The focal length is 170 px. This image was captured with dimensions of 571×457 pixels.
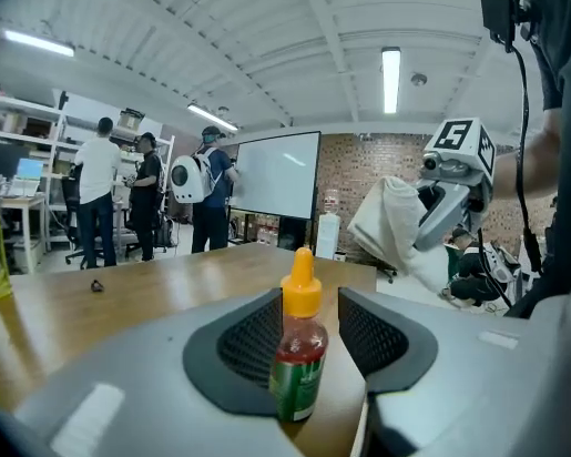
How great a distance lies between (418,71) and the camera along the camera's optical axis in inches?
48.52

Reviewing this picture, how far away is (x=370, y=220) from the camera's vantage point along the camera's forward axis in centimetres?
17.7

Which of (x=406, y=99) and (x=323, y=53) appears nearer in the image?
(x=323, y=53)

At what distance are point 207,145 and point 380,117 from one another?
309.8cm

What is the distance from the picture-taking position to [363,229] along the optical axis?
17.9cm

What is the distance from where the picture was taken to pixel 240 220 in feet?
13.773

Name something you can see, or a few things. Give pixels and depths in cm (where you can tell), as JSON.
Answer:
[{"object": "cloth", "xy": [395, 222], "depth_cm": 15.5}, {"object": "green label", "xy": [298, 385]}]

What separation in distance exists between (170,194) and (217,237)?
5.030 meters

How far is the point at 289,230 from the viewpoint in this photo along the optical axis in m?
3.033

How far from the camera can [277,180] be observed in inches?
70.47

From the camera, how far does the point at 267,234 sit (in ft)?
10.894

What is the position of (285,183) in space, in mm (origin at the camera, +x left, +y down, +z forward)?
(6, -477, 1740)

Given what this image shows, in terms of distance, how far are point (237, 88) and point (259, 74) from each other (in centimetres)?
59.9

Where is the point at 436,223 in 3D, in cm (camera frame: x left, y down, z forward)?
(-16.8, -0.1, 14.4)

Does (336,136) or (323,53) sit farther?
(336,136)

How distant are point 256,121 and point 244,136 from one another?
619 mm

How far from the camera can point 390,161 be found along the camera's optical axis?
251.2 centimetres

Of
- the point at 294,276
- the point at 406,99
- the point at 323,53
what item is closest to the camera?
the point at 294,276
